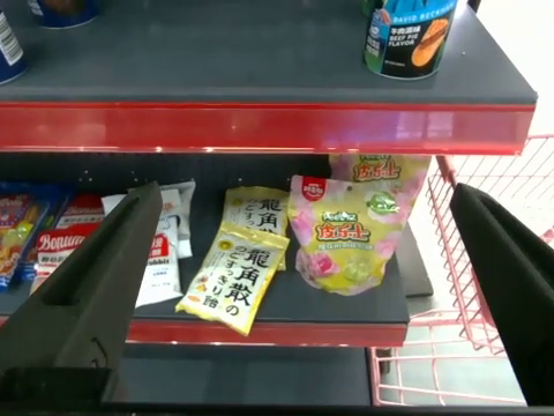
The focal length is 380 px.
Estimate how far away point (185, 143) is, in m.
0.315
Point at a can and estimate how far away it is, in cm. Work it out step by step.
Pixel: (411, 22)
Edge pixels: (369, 29), (445, 43)
Apparent size = √((445 − 369)² + (43 − 29)²) = 77 px
Physical size ≈ 6.0 cm
Distance = focal length × physical size ÷ apparent size = 380 × 6.0 ÷ 77 = 29.6 cm
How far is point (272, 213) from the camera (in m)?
0.739
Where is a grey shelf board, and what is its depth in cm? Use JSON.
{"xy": [196, 51], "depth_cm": 35.2}
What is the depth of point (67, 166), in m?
0.774
